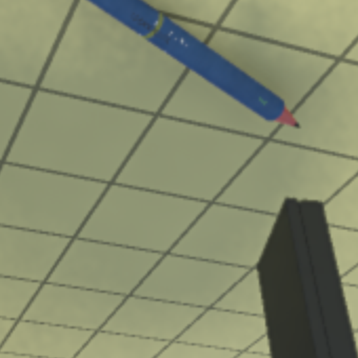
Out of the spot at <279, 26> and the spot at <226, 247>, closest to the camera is the spot at <279, 26>.
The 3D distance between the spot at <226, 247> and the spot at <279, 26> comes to 11.4 cm.
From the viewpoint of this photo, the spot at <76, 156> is 23.0 cm away.
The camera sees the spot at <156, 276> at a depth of 30.1 cm.
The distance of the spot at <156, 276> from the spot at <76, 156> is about 8.7 cm.
